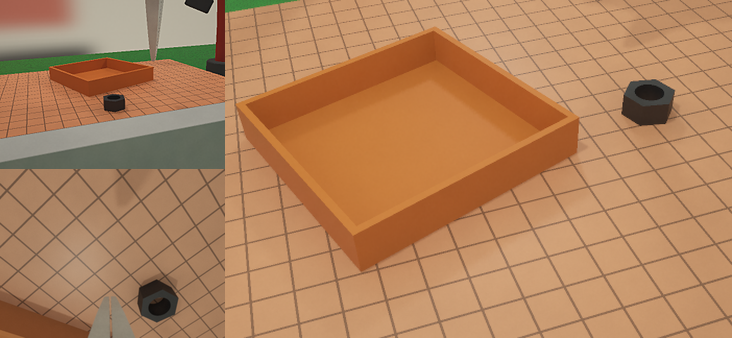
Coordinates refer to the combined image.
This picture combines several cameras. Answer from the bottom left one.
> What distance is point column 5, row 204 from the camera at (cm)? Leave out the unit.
16.0
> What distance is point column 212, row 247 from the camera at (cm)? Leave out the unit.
19.2
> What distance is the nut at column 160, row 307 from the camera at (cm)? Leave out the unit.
20.8
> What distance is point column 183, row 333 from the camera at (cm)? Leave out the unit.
24.1
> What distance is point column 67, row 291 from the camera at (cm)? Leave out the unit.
20.0
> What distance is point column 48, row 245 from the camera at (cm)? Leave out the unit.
17.8
